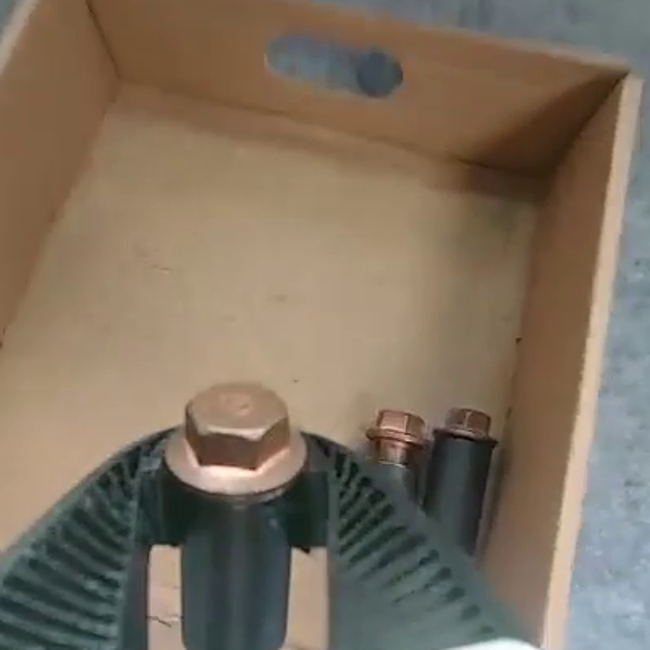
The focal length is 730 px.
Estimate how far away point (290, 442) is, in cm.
11.1
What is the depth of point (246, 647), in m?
0.12
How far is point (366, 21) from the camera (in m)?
0.23
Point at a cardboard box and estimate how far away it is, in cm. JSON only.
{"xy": [157, 215], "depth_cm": 28.0}
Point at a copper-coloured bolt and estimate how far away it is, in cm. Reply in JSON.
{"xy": [469, 424], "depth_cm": 23.3}
